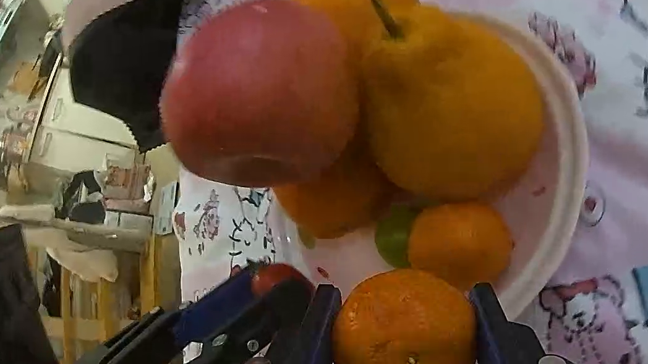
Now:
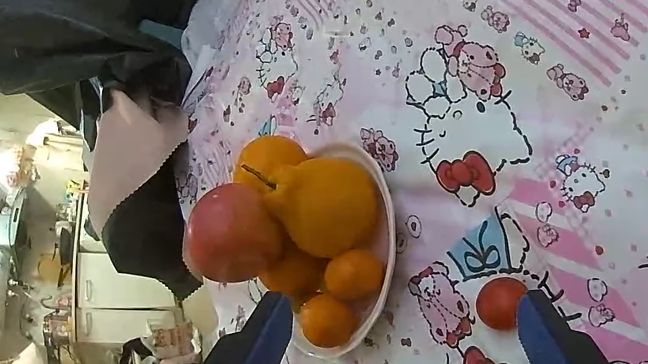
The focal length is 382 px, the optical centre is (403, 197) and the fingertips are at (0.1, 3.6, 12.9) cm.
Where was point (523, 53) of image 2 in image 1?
out of view
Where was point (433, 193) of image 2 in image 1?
[641, 168]
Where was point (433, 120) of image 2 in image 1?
out of view
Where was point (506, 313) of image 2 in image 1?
out of view
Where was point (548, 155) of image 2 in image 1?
out of view
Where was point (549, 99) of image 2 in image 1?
out of view
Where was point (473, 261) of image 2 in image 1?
out of view
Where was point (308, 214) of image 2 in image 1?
[452, 105]
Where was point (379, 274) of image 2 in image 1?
[505, 259]
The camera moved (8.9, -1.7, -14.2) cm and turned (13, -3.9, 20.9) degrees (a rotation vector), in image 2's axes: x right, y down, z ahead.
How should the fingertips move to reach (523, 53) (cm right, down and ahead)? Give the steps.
Same point in image 1: out of view, so can't triangulate
Estimated depth ≈ 23.1 cm
Right of the camera ≈ 7.9 cm
Down from the camera ≈ -9.5 cm
From the fingertips = (right, down, depth) − fingertips = (7.9, -9.5, 23.1) − (0.1, 3.6, 12.9) = (7.8, -13.1, 10.2) cm
Would closing now pinch that exact spot? no
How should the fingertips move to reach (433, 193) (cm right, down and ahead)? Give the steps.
Same point in image 1: (641, 168)
Lens distortion: too large to triangulate
Estimated depth ≈ 28.4 cm
Right of the camera = (x − centre x) × depth / focal length = (433 − 403) × 28.4 / 382 = 2.2 cm
Down from the camera = (y − centre y) × depth / focal length = (193 − 197) × 28.4 / 382 = -0.3 cm
From the fingertips = (right, down, depth) − fingertips = (2.2, -0.3, 28.4) − (0.1, 3.6, 12.9) = (2.1, -3.9, 15.5) cm
Would closing now pinch that exact spot? no
